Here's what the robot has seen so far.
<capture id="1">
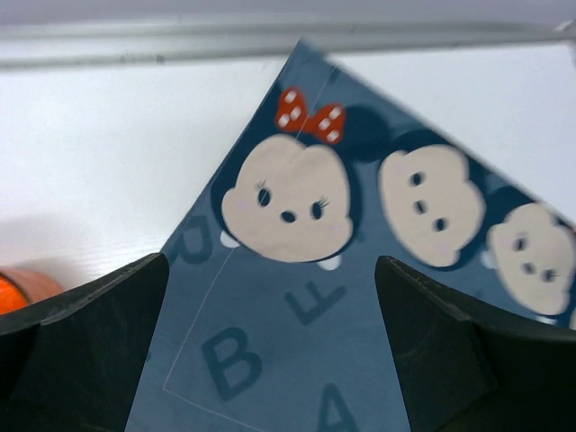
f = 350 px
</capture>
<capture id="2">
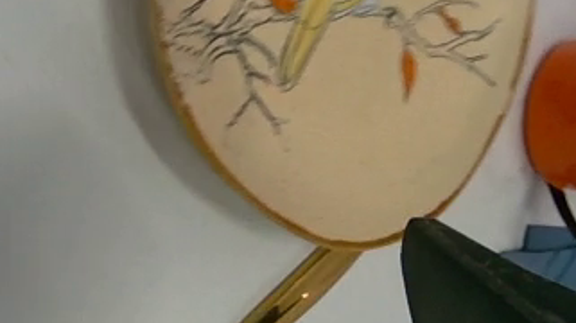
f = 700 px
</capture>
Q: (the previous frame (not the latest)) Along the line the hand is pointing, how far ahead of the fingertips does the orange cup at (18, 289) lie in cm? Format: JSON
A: {"value_cm": 3.4}
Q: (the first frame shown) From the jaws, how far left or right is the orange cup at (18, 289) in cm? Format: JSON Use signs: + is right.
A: {"right_cm": -17.9}
